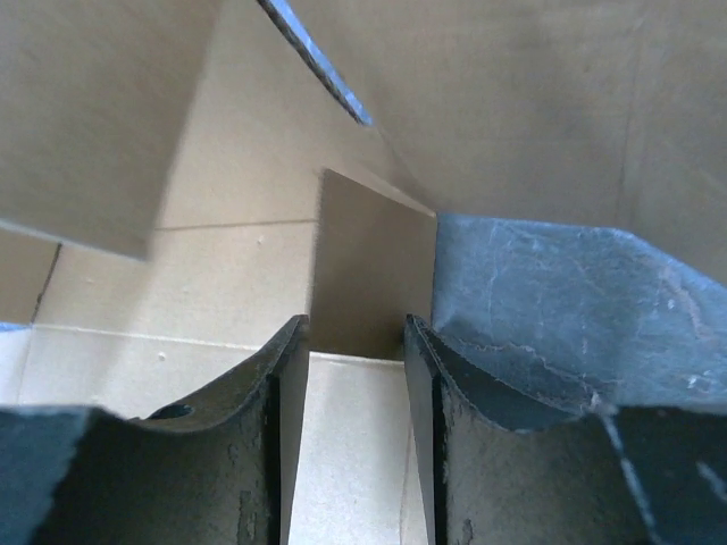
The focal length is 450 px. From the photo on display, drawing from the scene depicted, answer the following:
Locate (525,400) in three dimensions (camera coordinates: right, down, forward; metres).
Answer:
(0.030, 0.023, 0.081)

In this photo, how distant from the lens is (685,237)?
126mm

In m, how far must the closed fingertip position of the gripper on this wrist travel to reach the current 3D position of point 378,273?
0.02

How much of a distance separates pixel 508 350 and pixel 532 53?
97mm

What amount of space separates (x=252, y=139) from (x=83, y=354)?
19.2 cm

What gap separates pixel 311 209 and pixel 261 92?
0.08 metres

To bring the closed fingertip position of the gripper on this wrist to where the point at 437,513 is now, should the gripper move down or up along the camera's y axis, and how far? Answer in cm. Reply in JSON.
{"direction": "down", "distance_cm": 3.0}

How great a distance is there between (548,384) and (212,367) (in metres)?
0.14

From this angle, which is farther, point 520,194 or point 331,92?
point 520,194

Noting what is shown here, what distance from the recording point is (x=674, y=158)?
102 millimetres

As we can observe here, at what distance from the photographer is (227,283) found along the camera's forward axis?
21.2 centimetres

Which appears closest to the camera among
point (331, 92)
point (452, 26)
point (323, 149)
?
point (452, 26)

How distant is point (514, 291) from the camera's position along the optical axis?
0.15 m

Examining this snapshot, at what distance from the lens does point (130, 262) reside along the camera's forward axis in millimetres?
252

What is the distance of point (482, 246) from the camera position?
0.534ft

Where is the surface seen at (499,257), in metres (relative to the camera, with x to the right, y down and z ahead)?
(0.049, -0.006, 0.159)

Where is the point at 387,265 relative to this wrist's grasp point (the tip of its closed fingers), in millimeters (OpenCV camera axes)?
(11, -21, 3)

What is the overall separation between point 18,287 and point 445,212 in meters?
0.27

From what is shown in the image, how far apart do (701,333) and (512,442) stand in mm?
117

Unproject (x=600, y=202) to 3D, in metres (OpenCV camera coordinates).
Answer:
(0.072, -0.021, 0.132)

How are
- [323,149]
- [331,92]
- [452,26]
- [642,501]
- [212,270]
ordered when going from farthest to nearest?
[212,270], [323,149], [331,92], [452,26], [642,501]

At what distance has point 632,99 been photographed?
3.53 inches

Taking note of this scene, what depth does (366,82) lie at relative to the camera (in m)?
0.10

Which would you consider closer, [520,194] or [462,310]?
[520,194]

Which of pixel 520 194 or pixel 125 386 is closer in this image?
pixel 520 194

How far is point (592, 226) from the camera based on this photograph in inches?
5.81

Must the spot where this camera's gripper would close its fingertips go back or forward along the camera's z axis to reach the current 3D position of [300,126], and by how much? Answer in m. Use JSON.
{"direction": "back", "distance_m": 0.021}
